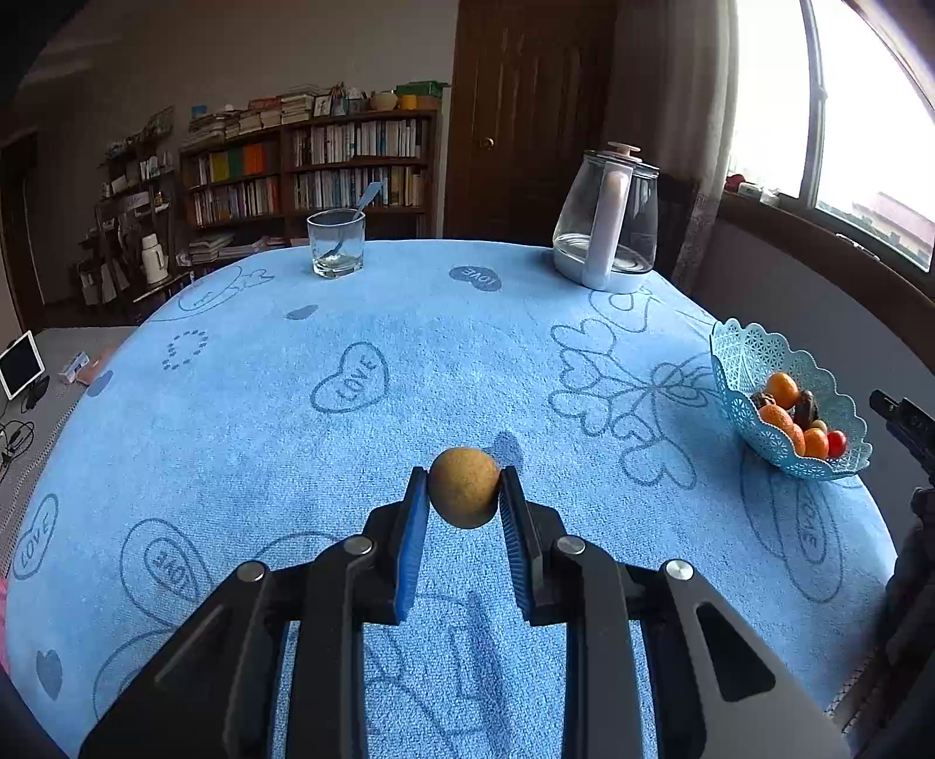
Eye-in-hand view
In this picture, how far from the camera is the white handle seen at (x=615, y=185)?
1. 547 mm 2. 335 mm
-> 2
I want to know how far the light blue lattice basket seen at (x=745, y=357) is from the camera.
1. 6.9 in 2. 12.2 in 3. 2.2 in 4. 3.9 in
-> 2
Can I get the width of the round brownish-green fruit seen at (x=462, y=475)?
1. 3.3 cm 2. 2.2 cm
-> 2
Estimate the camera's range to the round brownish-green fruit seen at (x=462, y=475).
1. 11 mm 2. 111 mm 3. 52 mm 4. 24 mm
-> 2
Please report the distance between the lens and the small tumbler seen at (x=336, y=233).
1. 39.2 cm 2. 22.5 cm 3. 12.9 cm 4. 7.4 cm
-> 1
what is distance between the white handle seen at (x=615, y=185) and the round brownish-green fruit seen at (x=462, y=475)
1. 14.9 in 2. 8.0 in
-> 1
